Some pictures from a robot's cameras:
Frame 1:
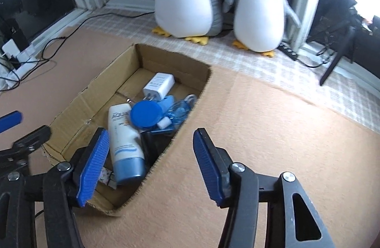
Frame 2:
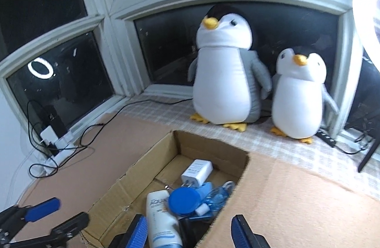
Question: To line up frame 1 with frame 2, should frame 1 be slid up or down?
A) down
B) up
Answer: A) down

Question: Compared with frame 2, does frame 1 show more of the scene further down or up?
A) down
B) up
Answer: A) down

